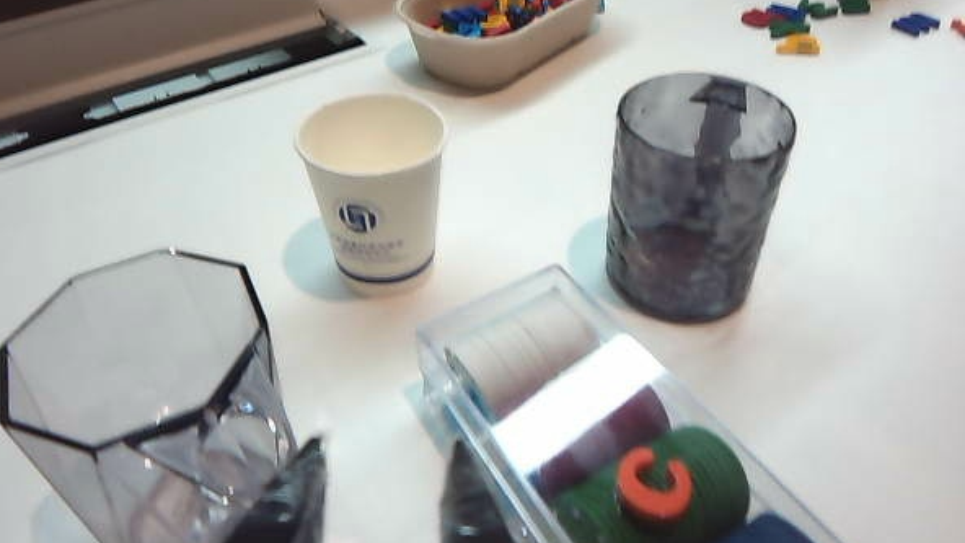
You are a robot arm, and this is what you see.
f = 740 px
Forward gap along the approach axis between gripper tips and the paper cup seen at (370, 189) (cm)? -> 21.9 cm.
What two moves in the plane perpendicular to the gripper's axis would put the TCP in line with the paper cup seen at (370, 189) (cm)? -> 3.1 cm left, 8.7 cm down.
